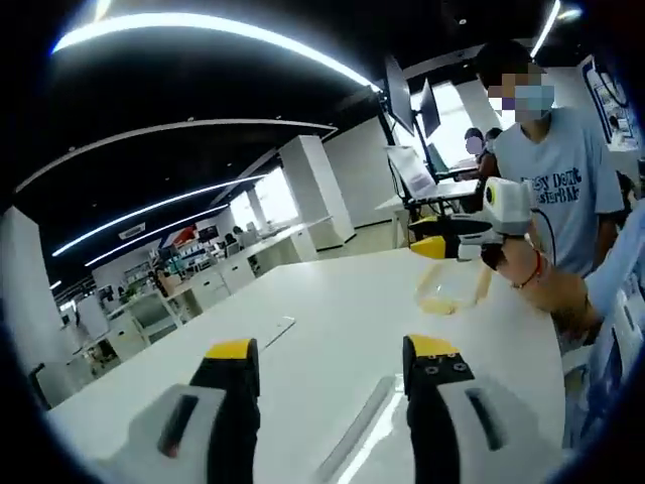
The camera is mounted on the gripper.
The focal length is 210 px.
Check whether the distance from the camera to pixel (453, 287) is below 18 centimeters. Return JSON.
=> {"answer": false}
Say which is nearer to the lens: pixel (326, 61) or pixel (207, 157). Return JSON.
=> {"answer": "pixel (326, 61)"}
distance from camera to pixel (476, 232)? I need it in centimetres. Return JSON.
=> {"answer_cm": 27}
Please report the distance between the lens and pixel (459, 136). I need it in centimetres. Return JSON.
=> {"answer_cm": 353}
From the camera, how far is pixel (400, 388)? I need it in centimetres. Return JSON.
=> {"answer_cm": 24}
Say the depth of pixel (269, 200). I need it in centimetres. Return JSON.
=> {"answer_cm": 573}
